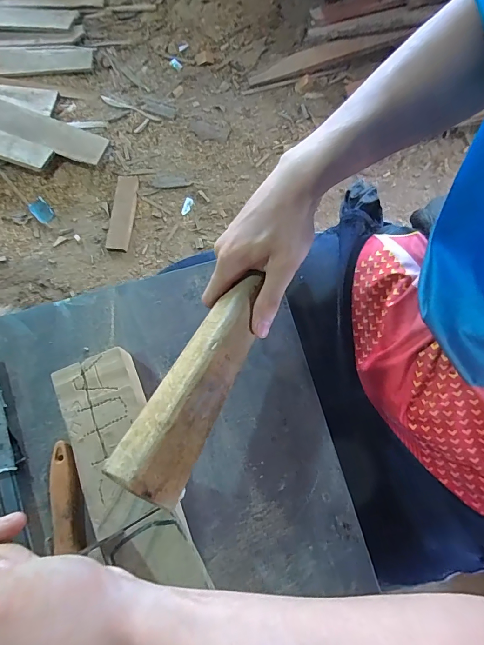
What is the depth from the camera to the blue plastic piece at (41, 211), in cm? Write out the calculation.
Edges: (32, 202), (50, 222)
True span across the view ≈ 10.2 cm
Span in the image = sqrt((50 - 32)^2 + (222 - 202)^2) = 27 px
Focal length ≈ 370 px
Depth = focal length * true span / span in the image = 370 * 10.2 / 27 = 139.8 cm
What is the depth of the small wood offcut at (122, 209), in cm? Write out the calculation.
Edges: (129, 176), (116, 251)
True span across the view ≈ 27.4 cm
Span in the image = sqrt((129 - 116)^2 + (251 - 176)^2) = 76 px
Depth = focal length * true span / span in the image = 370 * 27.4 / 76 = 133.4 cm
